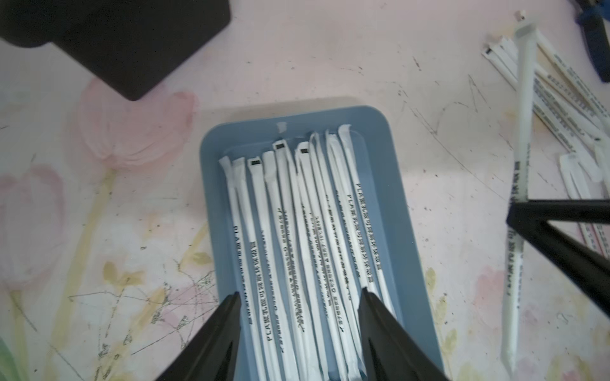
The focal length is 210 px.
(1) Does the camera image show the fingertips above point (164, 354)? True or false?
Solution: true
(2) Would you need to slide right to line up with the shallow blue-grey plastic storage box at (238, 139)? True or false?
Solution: false
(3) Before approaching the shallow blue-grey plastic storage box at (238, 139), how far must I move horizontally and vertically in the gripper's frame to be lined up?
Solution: 6.5 cm left, 2.9 cm up
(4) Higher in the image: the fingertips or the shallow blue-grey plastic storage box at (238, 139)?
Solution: the shallow blue-grey plastic storage box at (238, 139)
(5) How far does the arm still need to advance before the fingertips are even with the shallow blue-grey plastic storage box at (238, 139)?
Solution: 15.5 cm
